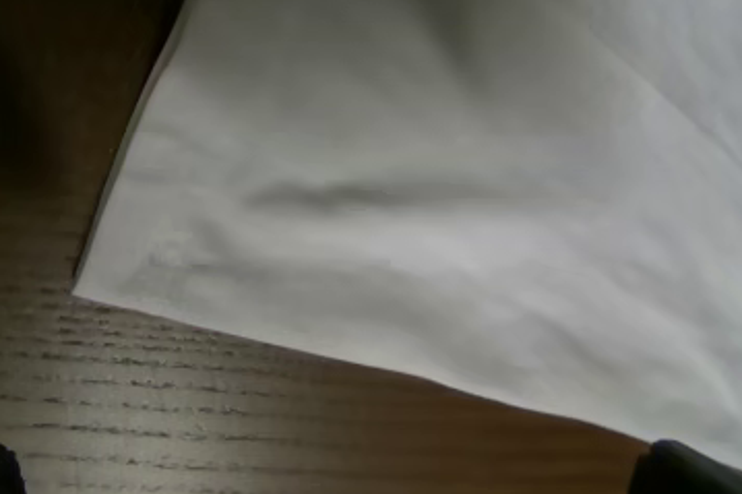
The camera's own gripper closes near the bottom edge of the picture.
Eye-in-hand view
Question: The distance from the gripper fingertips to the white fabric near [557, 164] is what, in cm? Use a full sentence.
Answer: Measured from the fingertips, the white fabric near [557, 164] is 10.5 cm away.

